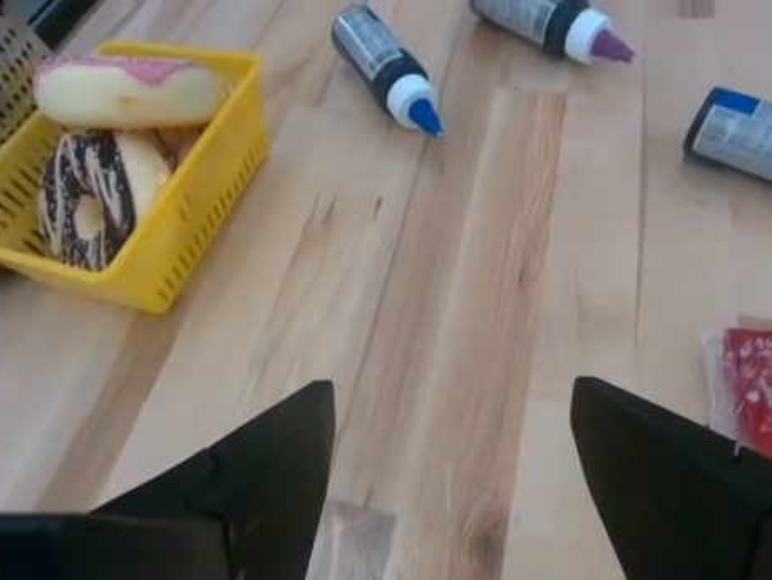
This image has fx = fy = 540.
**Which is closer to the hand's fingertips, the chocolate donut at (108, 173) or the purple nozzle at (610, 47)?**
The chocolate donut

**Next target the cap at (412, 98): what gripper-frame move gets the fingertips there in centimeters?**
Left by 1.0 cm, up by 6.2 cm, forward by 23.7 cm

